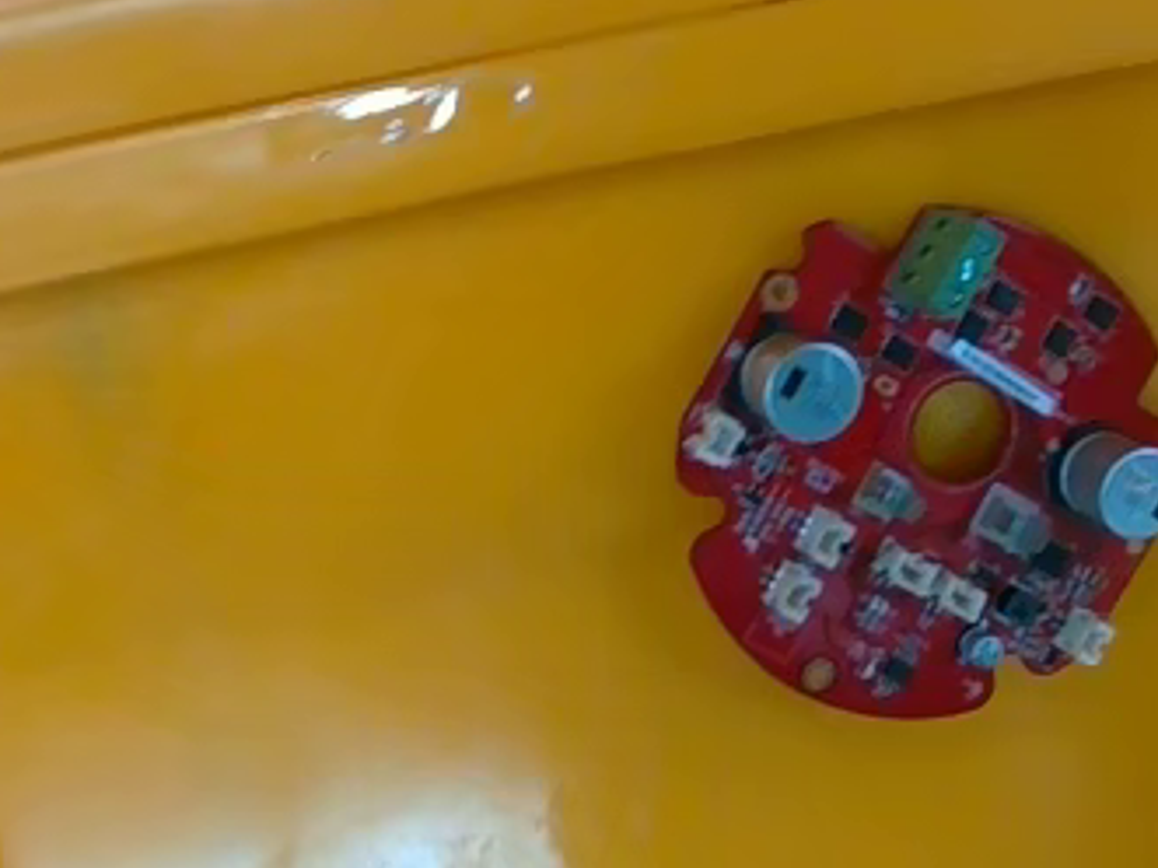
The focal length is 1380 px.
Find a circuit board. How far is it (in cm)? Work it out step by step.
Position in the image: (932, 505)
Edge pixels: (808, 698), (1051, 237)
Size in the image = √((1051 − 808)² + (698 − 237)²) = 521 px
Physical size ≈ 9.1 cm
Depth = focal length × physical size ÷ size in the image = 1380 × 9.1 ÷ 521 = 24.1 cm
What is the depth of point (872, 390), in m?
0.236
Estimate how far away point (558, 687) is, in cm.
26.0
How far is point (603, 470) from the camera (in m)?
0.246
